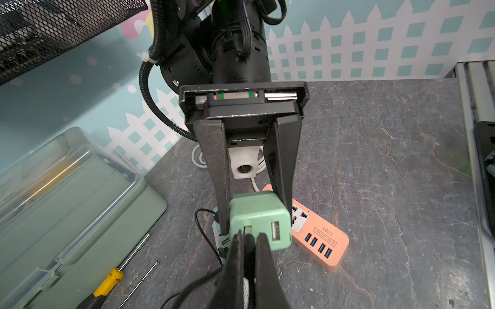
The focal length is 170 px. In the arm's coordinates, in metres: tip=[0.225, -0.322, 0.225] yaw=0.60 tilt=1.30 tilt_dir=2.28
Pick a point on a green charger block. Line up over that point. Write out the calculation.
Green charger block: pixel (263, 227)
Where the gripper would land: (305, 305)
Gap right in the picture ≈ 0.004 m
Gap up in the picture ≈ 0.016 m
Picture right, in the arm's axes = (cos(yaw), sin(yaw)) = (cos(0.60), sin(0.60)) = (0.825, 0.565)
Picture up, in the arm's axes = (-sin(yaw), cos(yaw)) = (-0.565, 0.825)
Move = gap right * picture right + gap up * picture up = 0.004 * (0.825, 0.565) + 0.016 * (-0.565, 0.825) = (-0.006, 0.015) m
Goal = tip + move = (0.225, -0.322) + (-0.006, 0.015) = (0.219, -0.307) m
Length of the move = sqrt((-0.006)^2 + 0.015^2) = 0.016 m
Lined up to begin with (within 0.02 m)? 0.016 < 0.02, so yes
